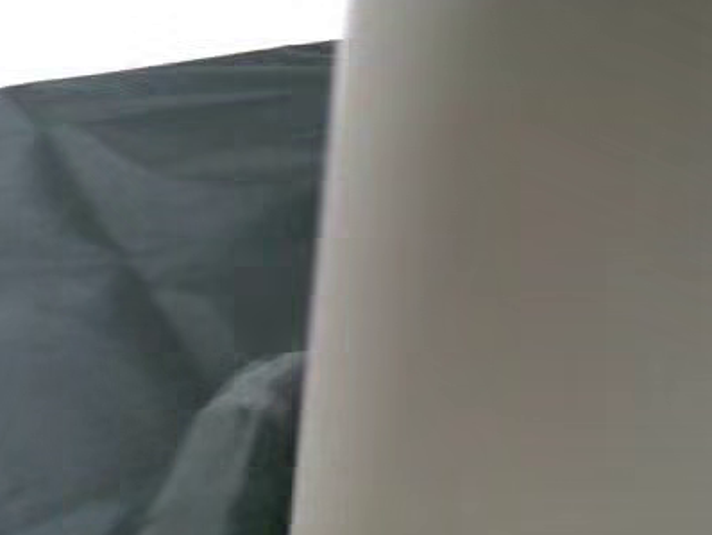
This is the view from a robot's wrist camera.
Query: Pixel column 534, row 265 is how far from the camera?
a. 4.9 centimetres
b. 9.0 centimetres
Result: a
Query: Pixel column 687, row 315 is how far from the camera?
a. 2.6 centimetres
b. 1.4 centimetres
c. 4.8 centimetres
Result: c
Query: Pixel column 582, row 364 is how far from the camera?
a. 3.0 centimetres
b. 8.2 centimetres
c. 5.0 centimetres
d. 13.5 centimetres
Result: c
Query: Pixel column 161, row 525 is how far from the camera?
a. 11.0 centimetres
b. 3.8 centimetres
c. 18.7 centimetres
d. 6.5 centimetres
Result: d
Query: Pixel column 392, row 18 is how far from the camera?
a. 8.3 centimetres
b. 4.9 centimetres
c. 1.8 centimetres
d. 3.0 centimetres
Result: b
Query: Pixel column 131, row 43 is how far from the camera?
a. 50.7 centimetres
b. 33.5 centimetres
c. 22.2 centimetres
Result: a
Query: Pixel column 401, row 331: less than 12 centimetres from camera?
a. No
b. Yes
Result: b
